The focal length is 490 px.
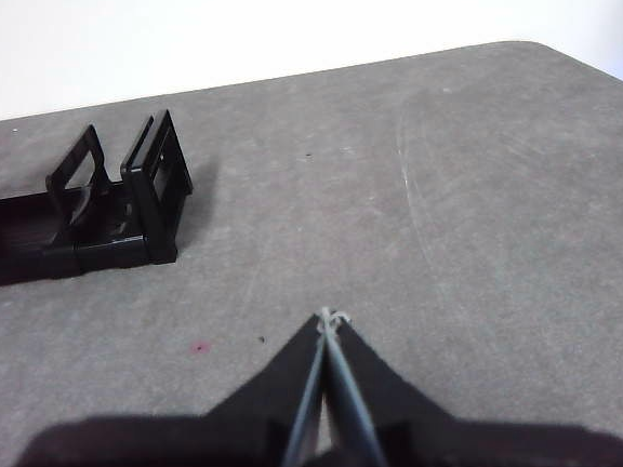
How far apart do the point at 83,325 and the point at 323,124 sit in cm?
33.6

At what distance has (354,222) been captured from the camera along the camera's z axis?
38.0 centimetres

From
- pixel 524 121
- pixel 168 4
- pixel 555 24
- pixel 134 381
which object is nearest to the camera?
pixel 134 381

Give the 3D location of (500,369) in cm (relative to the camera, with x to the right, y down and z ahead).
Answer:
(9.8, 7.1, 25.1)

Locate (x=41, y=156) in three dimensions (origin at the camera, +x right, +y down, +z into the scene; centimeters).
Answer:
(-31.2, -9.0, 58.0)

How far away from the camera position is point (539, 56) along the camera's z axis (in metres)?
0.654

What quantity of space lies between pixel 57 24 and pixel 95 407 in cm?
57.7

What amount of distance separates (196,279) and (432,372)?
176 millimetres

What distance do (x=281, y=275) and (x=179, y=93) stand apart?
0.476 m

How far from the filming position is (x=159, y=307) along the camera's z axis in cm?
32.8

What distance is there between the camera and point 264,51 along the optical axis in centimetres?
70.0

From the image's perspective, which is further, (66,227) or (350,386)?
(66,227)

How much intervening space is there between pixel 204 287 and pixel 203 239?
0.200 feet

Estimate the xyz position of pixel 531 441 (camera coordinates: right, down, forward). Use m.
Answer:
(0.025, 0.024, 0.055)

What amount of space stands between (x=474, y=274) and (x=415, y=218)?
7.6 cm

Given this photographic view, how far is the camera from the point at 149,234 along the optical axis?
35.9cm

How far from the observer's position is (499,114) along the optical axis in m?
0.514

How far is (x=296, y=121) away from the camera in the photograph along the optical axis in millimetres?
570

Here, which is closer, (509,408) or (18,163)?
(509,408)

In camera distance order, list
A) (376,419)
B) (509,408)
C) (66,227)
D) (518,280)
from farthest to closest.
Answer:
(66,227) → (518,280) → (509,408) → (376,419)

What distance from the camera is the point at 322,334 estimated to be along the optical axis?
113mm

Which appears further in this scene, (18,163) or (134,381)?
(18,163)

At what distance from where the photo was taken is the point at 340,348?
10.6 cm
